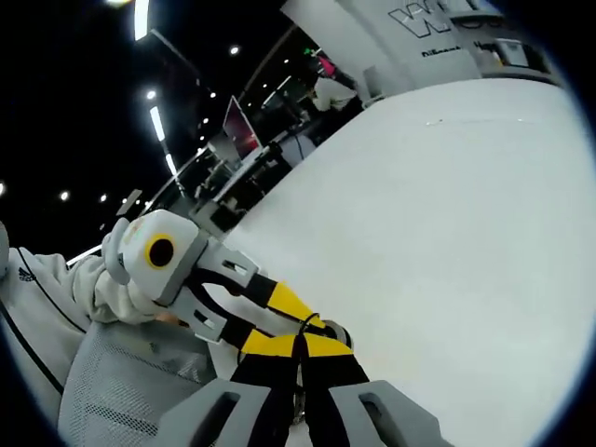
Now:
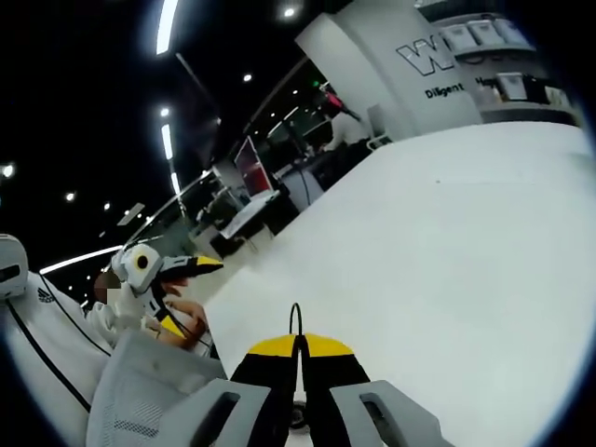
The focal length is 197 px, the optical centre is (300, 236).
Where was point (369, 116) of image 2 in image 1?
[365, 78]
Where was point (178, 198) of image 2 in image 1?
[175, 179]
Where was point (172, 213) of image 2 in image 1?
[171, 195]
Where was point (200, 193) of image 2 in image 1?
[197, 170]
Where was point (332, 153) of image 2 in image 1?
[328, 115]
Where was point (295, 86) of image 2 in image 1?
[286, 55]
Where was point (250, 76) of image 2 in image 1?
[236, 49]
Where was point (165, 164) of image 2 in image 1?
[158, 146]
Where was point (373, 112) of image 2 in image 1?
[369, 73]
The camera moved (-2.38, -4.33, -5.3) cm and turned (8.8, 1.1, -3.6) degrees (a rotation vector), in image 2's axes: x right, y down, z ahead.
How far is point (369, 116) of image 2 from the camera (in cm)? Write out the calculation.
Match in image 1: (365, 78)
Lens distortion: too large to triangulate
Depth by eye ~ 193.0 cm
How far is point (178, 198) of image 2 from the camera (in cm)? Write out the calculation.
Match in image 1: (175, 179)
Lens distortion: too large to triangulate
Depth by eye ~ 416.9 cm
